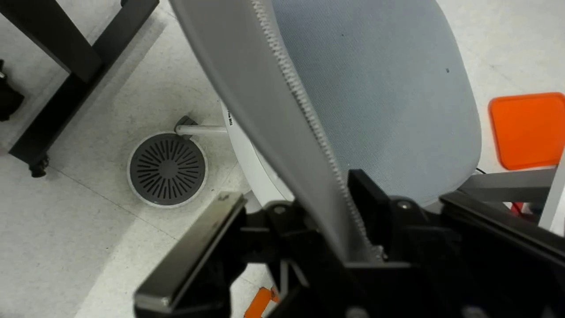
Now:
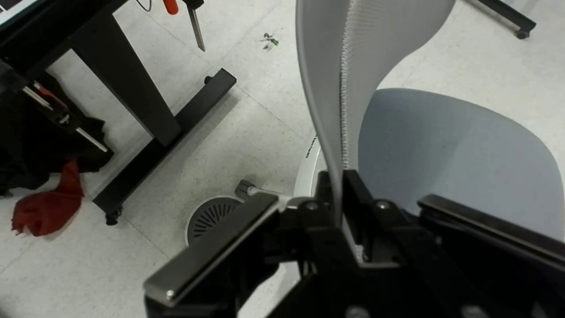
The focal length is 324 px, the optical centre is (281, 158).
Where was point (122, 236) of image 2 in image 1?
[54, 188]
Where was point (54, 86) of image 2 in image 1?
out of view
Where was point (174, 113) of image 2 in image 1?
[90, 43]
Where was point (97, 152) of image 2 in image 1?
[3, 97]
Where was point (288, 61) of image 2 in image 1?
out of view
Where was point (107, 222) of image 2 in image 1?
[34, 175]
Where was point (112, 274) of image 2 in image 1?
[52, 228]
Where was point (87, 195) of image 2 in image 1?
[1, 148]
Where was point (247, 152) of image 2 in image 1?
[184, 83]
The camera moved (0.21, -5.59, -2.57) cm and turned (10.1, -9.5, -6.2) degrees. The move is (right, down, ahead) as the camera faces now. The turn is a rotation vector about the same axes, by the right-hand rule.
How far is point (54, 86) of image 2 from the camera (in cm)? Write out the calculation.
In image 1: out of view, so can't triangulate
Depth: about 114.9 cm
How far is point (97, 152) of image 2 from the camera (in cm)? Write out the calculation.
In image 1: (3, 97)
Lens distortion: small
Without the rotation = (3, 97) rotated by (-10.1, 9.5, 6.2) degrees = (94, 135)
Disparity in y = 135 - 152 = -17 px
Pixels from centre = 135 - 158 = -23 px
Depth = (focal length * move down - pixels from centre * move ahead) / disparity = (324 * (-5.59) - (-23) * (-2.57)) / (-17) = (-1811.16 - 59.11) / (-17) = -1870.27 / (-17) = 110.0 cm
